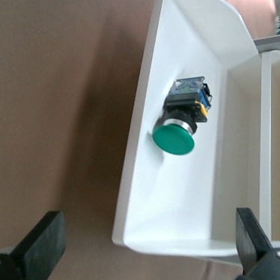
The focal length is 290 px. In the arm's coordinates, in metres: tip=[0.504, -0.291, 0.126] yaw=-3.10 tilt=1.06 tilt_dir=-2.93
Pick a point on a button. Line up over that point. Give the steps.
Button: pixel (182, 116)
Where the gripper would land: (11, 190)
Offset right in the picture ~ 0.095 m
Offset up in the picture ~ 0.058 m
Picture right, in the arm's axes = (cos(yaw), sin(yaw)) = (cos(-3.10), sin(-3.10)) = (-0.999, -0.042)
Picture up, in the arm's axes = (-sin(yaw), cos(yaw)) = (0.042, -0.999)
Move = offset right * picture right + offset up * picture up = 0.095 * (-0.999, -0.042) + 0.058 * (0.042, -0.999) = (-0.092, -0.062) m
Target = tip + move = (0.504, -0.291) + (-0.092, -0.062) = (0.412, -0.353) m
Length of the move = sqrt((-0.092)**2 + (-0.062)**2) = 0.111 m
Already lined up (within 0.02 m)? 0.111 >= 0.02, so no
